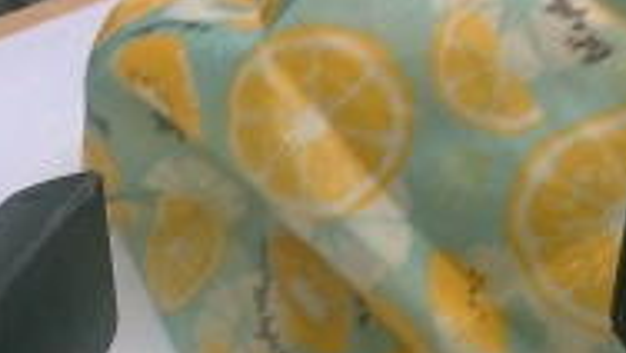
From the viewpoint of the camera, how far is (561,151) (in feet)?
0.55

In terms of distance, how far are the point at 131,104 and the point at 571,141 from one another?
0.486ft

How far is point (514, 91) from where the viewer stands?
6.81 inches

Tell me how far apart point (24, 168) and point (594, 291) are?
301 mm

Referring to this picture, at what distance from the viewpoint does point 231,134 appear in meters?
0.21

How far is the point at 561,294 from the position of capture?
0.17 meters

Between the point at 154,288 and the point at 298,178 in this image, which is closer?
the point at 298,178

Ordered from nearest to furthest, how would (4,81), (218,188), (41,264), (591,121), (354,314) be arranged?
(41,264), (591,121), (354,314), (218,188), (4,81)

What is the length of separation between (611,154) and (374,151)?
0.186 ft

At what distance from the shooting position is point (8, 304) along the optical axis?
0.08m

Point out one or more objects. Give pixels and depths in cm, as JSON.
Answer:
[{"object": "fabric", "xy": [397, 201], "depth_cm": 18.5}]

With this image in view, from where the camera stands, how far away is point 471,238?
176 mm

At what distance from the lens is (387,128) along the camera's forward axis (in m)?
0.18

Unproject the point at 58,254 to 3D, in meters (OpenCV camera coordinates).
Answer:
(-0.031, 0.010, 0.089)

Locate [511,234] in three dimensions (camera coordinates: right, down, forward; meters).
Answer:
(0.047, 0.014, 0.171)

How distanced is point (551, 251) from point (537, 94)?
37mm

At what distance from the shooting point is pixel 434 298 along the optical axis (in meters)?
0.18

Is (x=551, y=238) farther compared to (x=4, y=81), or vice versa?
(x=4, y=81)
